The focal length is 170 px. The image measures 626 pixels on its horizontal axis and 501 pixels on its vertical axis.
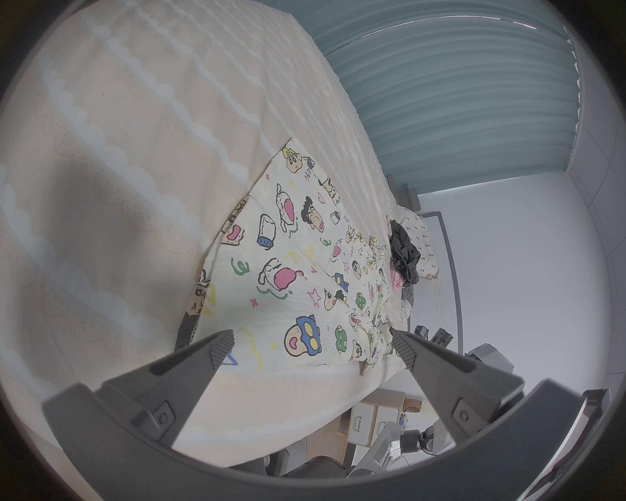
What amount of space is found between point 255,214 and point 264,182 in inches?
1.80

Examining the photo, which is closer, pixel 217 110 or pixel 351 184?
pixel 217 110

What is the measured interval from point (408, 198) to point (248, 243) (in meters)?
2.04

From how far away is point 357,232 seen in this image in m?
0.40

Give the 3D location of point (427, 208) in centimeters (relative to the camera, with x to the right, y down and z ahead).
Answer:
(127.2, -46.7, 162.7)

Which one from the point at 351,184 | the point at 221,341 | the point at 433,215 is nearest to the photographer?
the point at 221,341

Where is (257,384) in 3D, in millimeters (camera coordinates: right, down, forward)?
(-53, 128, 131)

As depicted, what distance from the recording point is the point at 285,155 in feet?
0.73

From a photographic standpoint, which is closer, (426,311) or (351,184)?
(351,184)

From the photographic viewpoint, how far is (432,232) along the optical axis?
1476mm

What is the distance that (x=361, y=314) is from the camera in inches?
14.03

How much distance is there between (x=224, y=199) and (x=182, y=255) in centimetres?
6.3

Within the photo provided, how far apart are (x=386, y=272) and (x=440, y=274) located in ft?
3.30

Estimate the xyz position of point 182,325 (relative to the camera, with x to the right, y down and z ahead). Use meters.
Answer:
(-0.089, 0.052, 0.092)

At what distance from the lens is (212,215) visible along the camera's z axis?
0.13 m

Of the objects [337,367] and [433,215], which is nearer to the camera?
[337,367]

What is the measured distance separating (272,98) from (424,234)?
1.66 meters

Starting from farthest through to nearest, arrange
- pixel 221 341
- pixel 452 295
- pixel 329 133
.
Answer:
pixel 452 295, pixel 329 133, pixel 221 341

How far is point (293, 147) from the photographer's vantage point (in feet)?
0.79

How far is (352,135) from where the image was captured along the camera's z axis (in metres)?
0.60

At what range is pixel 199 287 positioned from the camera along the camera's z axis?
0.353 ft

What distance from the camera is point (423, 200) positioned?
1.71 meters

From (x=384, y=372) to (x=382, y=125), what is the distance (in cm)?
164.1
